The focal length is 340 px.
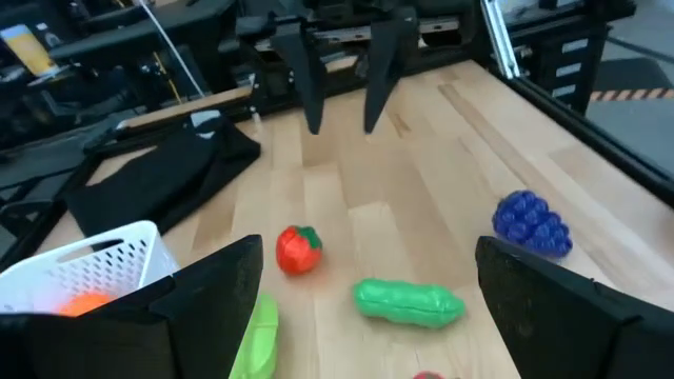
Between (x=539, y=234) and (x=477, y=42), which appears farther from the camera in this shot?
(x=477, y=42)

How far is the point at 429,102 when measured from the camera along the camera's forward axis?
54.1 centimetres

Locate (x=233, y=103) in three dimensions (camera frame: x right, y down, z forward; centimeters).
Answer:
(-21.1, -17.6, 67.0)

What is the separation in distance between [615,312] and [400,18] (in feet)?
0.753

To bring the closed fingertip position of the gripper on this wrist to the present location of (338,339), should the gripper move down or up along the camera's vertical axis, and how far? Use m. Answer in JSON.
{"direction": "down", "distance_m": 0.100}

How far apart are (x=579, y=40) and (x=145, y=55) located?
981 mm

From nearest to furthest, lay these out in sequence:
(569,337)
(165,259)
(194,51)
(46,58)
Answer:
1. (569,337)
2. (165,259)
3. (194,51)
4. (46,58)

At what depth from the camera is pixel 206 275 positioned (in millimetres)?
75

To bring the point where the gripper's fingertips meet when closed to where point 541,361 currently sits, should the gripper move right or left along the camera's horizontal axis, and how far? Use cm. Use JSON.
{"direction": "right", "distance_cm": 3.6}

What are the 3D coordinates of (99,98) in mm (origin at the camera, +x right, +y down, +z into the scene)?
(-1929, -758, 2704)

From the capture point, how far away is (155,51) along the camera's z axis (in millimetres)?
866

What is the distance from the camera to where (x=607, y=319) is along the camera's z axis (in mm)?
60

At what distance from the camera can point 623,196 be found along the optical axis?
0.322 metres

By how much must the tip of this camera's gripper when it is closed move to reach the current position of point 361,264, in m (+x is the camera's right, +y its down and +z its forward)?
(0.011, 0.050, 0.220)

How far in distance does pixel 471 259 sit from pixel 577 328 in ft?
0.828

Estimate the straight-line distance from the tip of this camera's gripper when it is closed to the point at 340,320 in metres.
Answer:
0.201

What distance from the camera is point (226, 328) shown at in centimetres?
8.1

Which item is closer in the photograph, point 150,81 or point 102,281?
point 102,281

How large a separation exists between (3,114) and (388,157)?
3.931 meters

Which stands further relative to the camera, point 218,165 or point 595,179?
point 218,165

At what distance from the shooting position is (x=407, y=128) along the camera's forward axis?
0.495m

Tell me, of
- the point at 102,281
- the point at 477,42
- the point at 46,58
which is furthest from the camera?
the point at 46,58

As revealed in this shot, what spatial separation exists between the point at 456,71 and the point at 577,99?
0.287 m

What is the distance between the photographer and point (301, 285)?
1.070 feet

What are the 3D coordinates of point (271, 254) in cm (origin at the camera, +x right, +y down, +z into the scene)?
(-7.4, 6.6, 36.5)

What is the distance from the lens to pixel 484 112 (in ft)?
1.590

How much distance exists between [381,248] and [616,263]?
19.4cm
